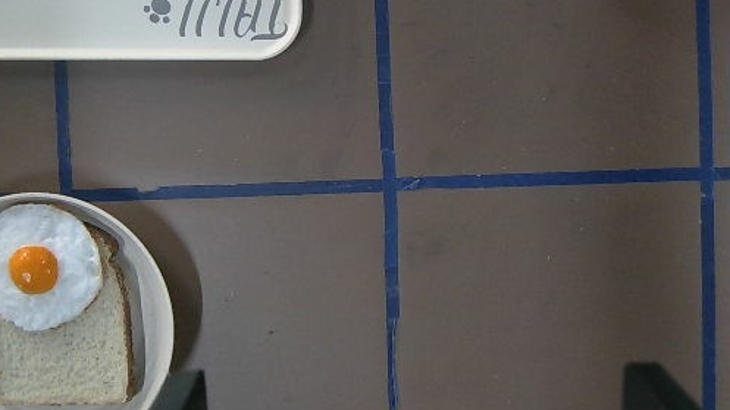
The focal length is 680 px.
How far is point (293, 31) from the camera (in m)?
0.51
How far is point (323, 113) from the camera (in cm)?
51.5
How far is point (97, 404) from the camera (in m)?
0.52
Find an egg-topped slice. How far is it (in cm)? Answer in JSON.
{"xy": [38, 253], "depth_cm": 49.1}
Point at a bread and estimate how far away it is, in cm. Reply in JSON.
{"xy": [78, 362], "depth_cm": 50.6}
